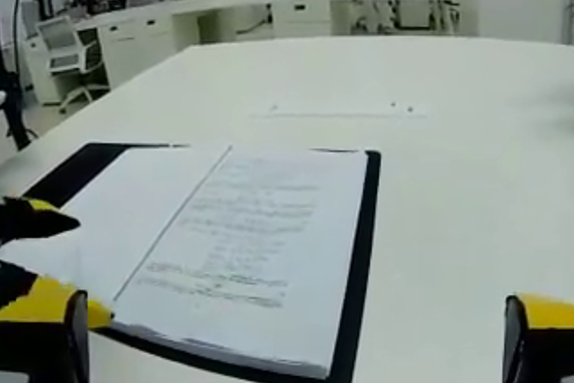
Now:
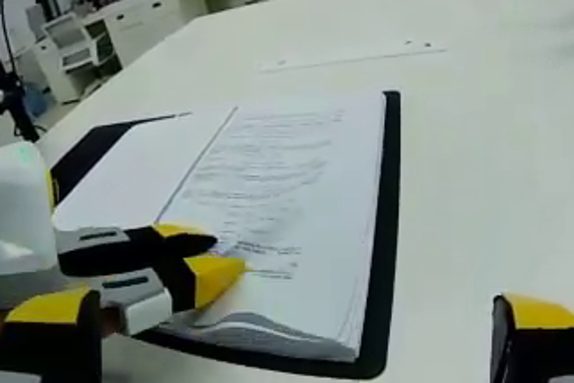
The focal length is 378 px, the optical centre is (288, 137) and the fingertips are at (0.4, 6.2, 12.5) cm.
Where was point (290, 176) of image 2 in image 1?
[279, 215]
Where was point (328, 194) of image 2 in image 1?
[313, 237]
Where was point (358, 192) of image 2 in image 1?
[338, 238]
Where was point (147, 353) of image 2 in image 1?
[136, 358]
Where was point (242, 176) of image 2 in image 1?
[234, 210]
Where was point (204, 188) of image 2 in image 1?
[199, 217]
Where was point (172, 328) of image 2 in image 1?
[160, 338]
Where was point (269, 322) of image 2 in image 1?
[255, 343]
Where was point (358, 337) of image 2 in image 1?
[330, 359]
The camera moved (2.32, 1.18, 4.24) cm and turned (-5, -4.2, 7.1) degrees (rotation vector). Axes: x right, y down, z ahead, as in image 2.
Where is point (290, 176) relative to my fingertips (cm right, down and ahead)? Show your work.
Match in image 1: (279, 215)
Lens distortion: small
Without the rotation = (279, 215) rotated by (5, 4.2, -7.1) degrees = (314, 180)
Disparity in x = 314 - 290 = 24 px
Pixels from centre = 314 - 288 = 26 px
Depth = (focal length × move right - pixels from centre × move ahead) / disparity = (378 × 2.32 - 26 × 4.24) / 24 = (876.96 - 110.24) / 24 = 766.72 / 24 = 31.9 cm
Right of the camera = (x - centre x) × depth / focal length = (290 - 288) × 31.9 / 378 = 0.2 cm
Down from the camera = (y - centre y) × depth / focal length = (176 - 137) × 31.9 / 378 = 3.3 cm
From the fingertips = (right, down, depth) - fingertips = (0.2, 3.3, 31.9) - (0.4, 6.2, 12.5) = (-0.2, -2.9, 19.4) cm
Would closing now pinch that exact spot? no
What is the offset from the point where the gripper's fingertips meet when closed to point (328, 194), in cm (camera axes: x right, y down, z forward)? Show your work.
Match in image 1: (313, 237)
Lens distortion: too large to triangulate
Depth by eye ≈ 28.7 cm
Right of the camera = (x - centre x) × depth / focal length = (328 - 288) × 28.7 / 378 = 3.0 cm
Down from the camera = (y - centre y) × depth / focal length = (194 - 137) × 28.7 / 378 = 4.3 cm
From the fingertips = (right, down, depth) - fingertips = (3.0, 4.3, 28.7) - (0.4, 6.2, 12.5) = (2.6, -1.9, 16.2) cm
Would closing now pinch that exact spot? no
